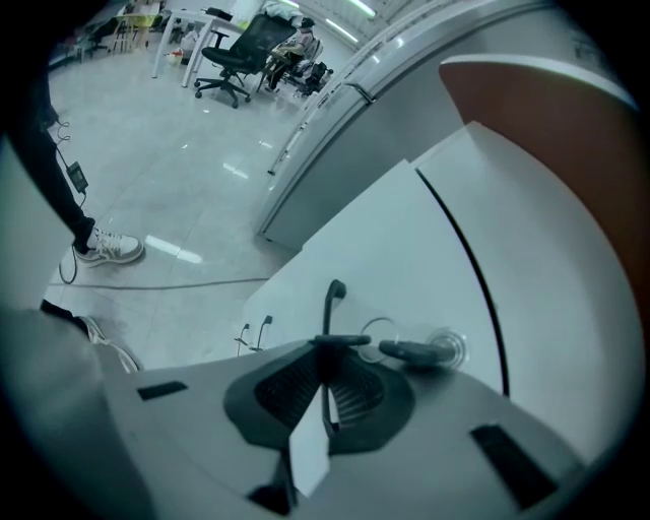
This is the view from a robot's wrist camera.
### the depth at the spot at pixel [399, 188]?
around 12.8 cm

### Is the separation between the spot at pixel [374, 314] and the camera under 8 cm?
no

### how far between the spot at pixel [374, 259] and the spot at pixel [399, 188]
around 7.3 cm

